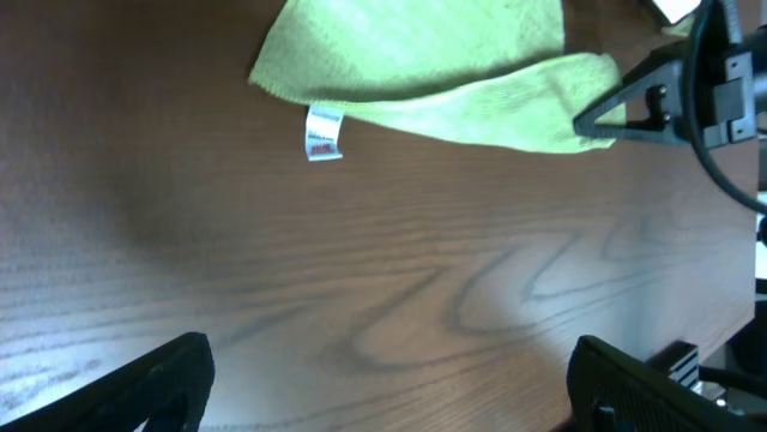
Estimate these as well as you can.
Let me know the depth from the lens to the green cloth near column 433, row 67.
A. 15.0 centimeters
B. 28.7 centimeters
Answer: B
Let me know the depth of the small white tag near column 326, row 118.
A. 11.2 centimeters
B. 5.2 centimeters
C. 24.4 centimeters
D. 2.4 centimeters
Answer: C
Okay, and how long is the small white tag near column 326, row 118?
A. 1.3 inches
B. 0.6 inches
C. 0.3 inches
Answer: A
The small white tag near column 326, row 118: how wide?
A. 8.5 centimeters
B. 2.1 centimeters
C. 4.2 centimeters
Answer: B
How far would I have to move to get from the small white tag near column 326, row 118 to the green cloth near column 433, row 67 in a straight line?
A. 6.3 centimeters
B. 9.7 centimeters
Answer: B
